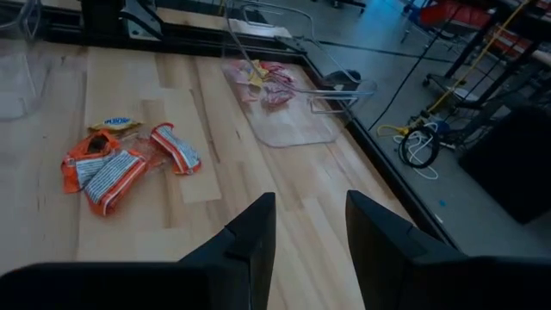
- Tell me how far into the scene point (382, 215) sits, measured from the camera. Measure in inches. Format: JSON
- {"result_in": 3.2}
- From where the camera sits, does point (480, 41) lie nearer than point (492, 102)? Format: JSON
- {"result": false}
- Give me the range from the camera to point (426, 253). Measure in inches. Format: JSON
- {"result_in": 2.4}
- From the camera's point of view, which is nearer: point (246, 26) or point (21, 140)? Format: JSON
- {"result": "point (21, 140)"}
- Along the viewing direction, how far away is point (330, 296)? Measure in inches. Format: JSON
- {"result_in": 10.9}
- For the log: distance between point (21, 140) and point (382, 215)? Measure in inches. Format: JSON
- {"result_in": 14.3}
